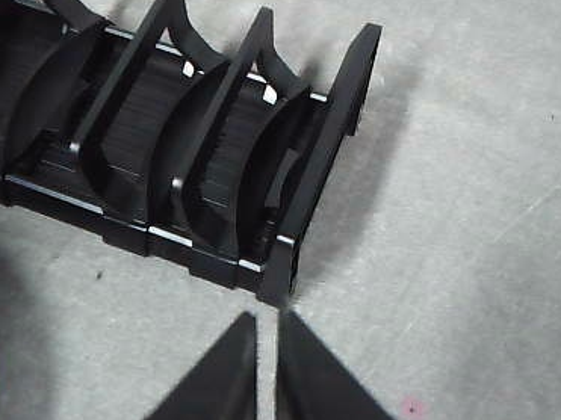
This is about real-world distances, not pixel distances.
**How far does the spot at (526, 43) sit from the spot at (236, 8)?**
Roughly 6.9 inches.

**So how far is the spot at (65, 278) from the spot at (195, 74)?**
Roughly 4.9 inches.

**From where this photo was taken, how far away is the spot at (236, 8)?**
Roughly 16.1 inches.

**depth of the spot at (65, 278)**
Roughly 13.1 inches.

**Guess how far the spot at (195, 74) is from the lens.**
Roughly 14.3 inches.

